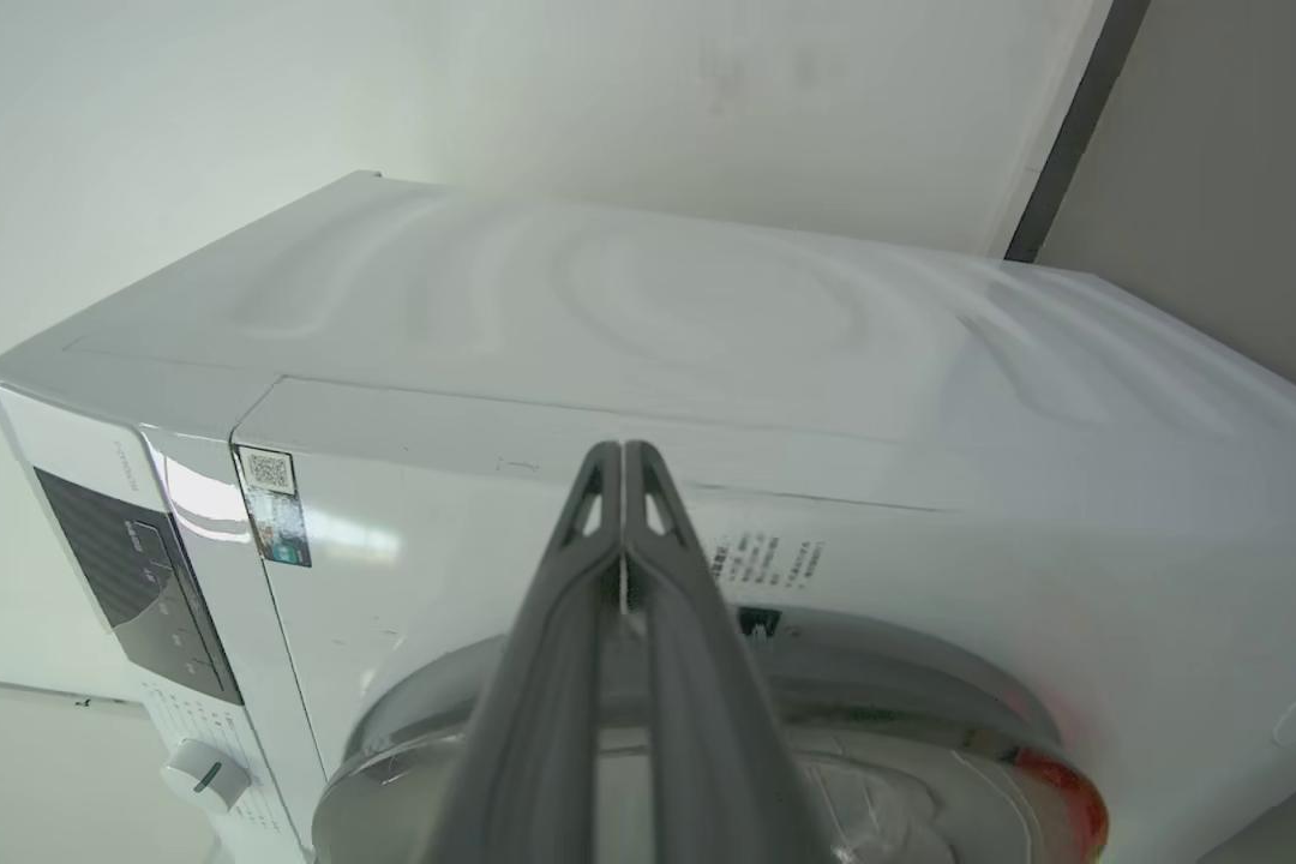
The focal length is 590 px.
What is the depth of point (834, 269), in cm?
55.2
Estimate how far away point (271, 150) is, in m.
0.720
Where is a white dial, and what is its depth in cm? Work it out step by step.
Pixel: (205, 778)
Endpoints: (171, 754), (238, 799)
Size in pixels = √((238 - 171)² + (799 - 754)²) = 81 px
Real size ≈ 5.5 cm
Distance = focal length · real size / size in pixels = 590 · 5.5 / 81 = 40.1 cm
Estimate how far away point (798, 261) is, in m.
0.567
